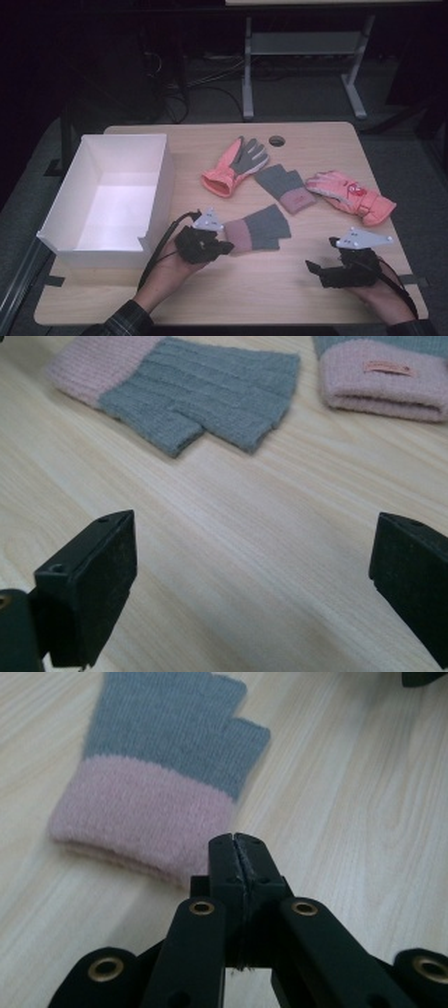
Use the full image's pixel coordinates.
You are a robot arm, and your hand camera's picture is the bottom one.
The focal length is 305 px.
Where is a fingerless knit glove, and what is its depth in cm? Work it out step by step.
Location: (155, 777)
Edges: (85, 737), (238, 796)
Size in the image = sqrt((238 - 85)**2 + (796 - 737)**2) = 164 px
Actual size ~ 9.5 cm
Distance = focal length * actual size / size in the image = 305 * 9.5 / 164 = 17.7 cm
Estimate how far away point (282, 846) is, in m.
0.163
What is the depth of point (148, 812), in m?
0.150
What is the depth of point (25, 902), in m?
0.137
